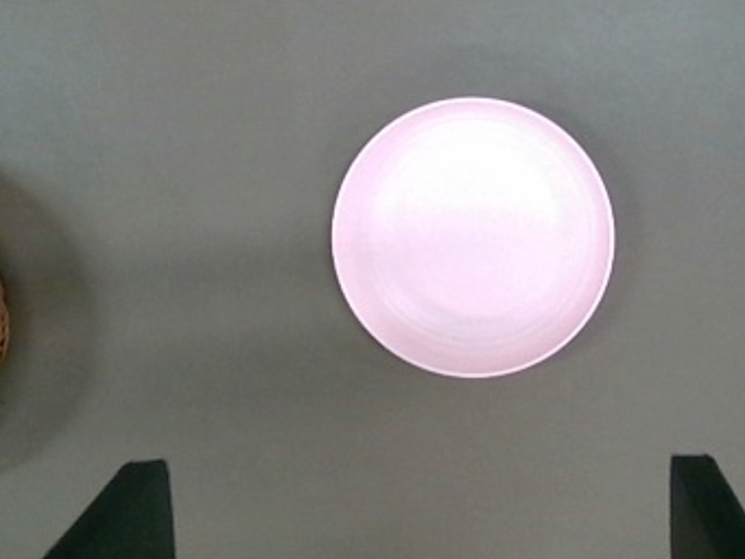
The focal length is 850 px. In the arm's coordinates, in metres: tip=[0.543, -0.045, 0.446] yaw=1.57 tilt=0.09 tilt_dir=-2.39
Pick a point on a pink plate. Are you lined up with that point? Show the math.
Pink plate: pixel (475, 215)
Going straight down, the gripper lands at: (493, 215)
Offset right in the picture ≈ -0.013 m
Offset up in the picture ≈ 0.000 m
Picture right, in the arm's axes = (cos(yaw), sin(yaw)) = (cos(1.57), sin(1.57)) = (0.001, 1.000)
Picture up, in the arm's axes = (-sin(yaw), cos(yaw)) = (-1.000, 0.001)
Move = offset right * picture right + offset up * picture up = -0.013 * (0.001, 1.000) + 0.000 * (-1.000, 0.001) = (0.000, -0.013) m
Target = tip + move = (0.543, -0.045) + (0.000, -0.013) = (0.543, -0.058) m
Distance to move = sqrt(0.000^2 + (-0.013)^2) = 0.013 m
Lined up (within 0.02 m)? 0.013 < 0.02, so yes
